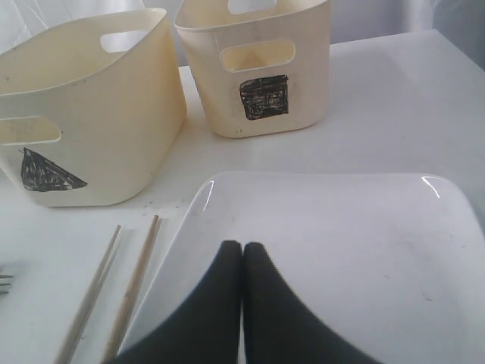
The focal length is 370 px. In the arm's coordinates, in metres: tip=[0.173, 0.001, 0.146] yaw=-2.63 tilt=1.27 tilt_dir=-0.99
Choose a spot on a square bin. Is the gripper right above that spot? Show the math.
Square bin: pixel (266, 68)
Where the gripper would land: below the image
Gap right in the image ≈ 0.016 m
Gap up in the image ≈ 0.308 m
Image right, in the arm's axes = (cos(yaw), sin(yaw)) = (cos(-2.63), sin(-2.63)) = (-0.872, -0.490)
Image up, in the arm's axes = (-sin(yaw), cos(yaw)) = (0.490, -0.872)
Move = gap right × image right + gap up × image up = 0.016 × (-0.872, -0.490) + 0.308 × (0.490, -0.872) = (0.137, -0.276) m
New position = tip + move = (0.173, 0.001) + (0.137, -0.276) = (0.310, -0.275) m
Length of the move = √(0.137² + (-0.276)²) = 0.308 m
Lined up (within 0.02 m)? 0.308 ≥ 0.02, so no
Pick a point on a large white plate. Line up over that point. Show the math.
Large white plate: pixel (341, 227)
Where the gripper would land: below the image
Gap right in the image ≈ 0.058 m
Gap up in the image ≈ 0.149 m
Image right, in the arm's axes = (cos(yaw), sin(yaw)) = (cos(-2.63), sin(-2.63)) = (-0.872, -0.490)
Image up, in the arm's axes = (-sin(yaw), cos(yaw)) = (0.490, -0.872)
Move = gap right × image right + gap up × image up = 0.058 × (-0.872, -0.490) + 0.149 × (0.490, -0.872) = (0.022, -0.158) m
New position = tip + move = (0.173, 0.001) + (0.022, -0.158) = (0.195, -0.157) m
Length of the move = √(0.022² + (-0.158)²) = 0.160 m
Lined up before moving (within 0.02 m)? 0.160 ≥ 0.02, so no
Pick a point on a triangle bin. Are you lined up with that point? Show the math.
Triangle bin: pixel (99, 130)
Where the gripper would land: below the image
Gap right in the image ≈ -0.148 m
Gap up in the image ≈ 0.229 m
Image right, in the arm's axes = (cos(yaw), sin(yaw)) = (cos(-2.63), sin(-2.63)) = (-0.872, -0.490)
Image up, in the arm's axes = (-sin(yaw), cos(yaw)) = (0.490, -0.872)
Move = gap right × image right + gap up × image up = -0.148 × (-0.872, -0.490) + 0.229 × (0.490, -0.872) = (0.241, -0.127) m
New position = tip + move = (0.173, 0.001) + (0.241, -0.127) = (0.414, -0.126) m
Length of the move = √(0.241² + (-0.127)²) = 0.272 m
Lined up (within 0.02 m)? 0.272 ≥ 0.02, so no
